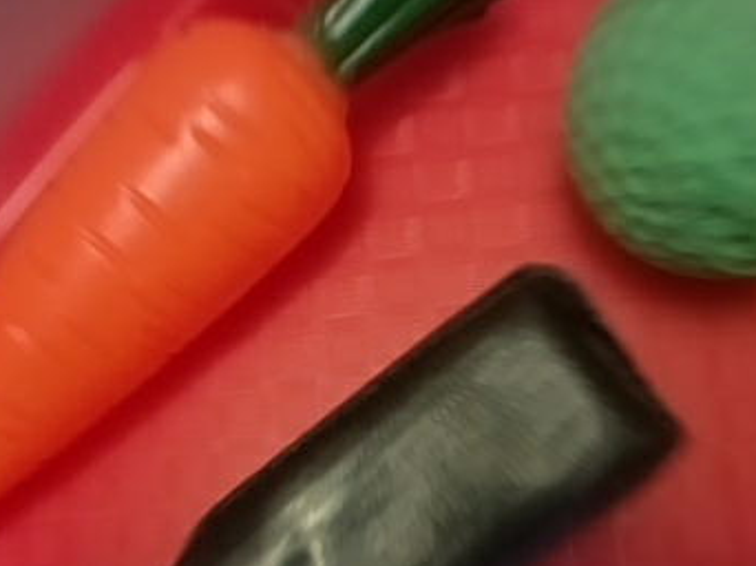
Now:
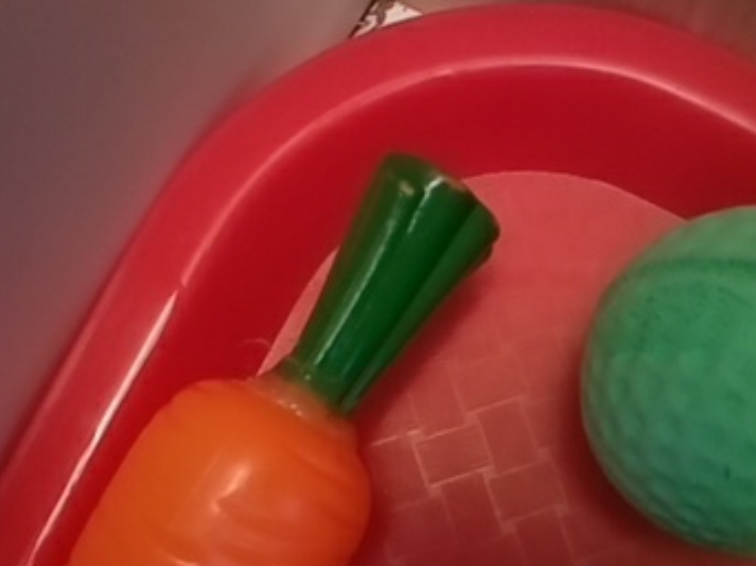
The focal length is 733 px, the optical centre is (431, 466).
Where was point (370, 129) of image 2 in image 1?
out of view
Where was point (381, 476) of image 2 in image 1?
[373, 186]
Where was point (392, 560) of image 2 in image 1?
[364, 262]
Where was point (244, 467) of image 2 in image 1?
[236, 75]
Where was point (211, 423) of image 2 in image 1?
[217, 36]
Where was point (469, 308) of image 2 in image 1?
[491, 55]
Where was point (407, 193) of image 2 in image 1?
out of view
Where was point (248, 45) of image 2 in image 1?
out of view
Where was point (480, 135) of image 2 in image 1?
out of view
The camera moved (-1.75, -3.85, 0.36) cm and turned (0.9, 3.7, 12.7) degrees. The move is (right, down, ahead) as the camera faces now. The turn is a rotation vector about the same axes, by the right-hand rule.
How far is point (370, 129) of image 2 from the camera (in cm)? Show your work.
Match in image 1: out of view, so can't triangulate
Estimated depth ≈ 10.0 cm
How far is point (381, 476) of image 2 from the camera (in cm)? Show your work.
Match in image 1: (373, 186)
Lens distortion: small
Corrected for the turn = (373, 186) rotated by (-0.9, -3.7, -12.7) degrees = (267, 221)
Disparity in y = 221 - 476 = -255 px
Pixels from centre = 221 - 466 = -245 px
Depth = (focal length * move down - pixels from centre * move ahead) / disparity = (733 * (-3.85) - (-245) * 0.36) / (-255) = (-2822.05 - (-88.2)) / (-255) = -2733.85 / (-255) = 10.7 cm
